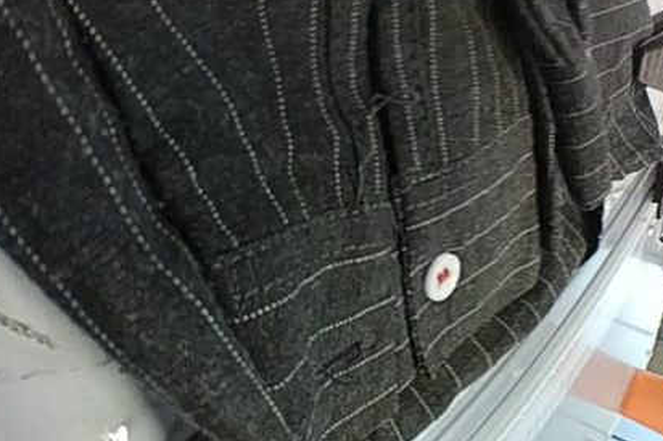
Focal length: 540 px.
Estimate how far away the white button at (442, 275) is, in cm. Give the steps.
Actual span ≈ 1.1 cm
Edge pixels: (431, 299), (453, 255)
Span in the image = √((453 − 431)² + (299 − 255)²) = 49 px
Depth = focal length × actual span ÷ span in the image = 540 × 1.1 ÷ 49 = 12.1 cm
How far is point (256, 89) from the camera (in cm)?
7.8
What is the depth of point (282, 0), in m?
0.078
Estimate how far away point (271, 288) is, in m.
0.083
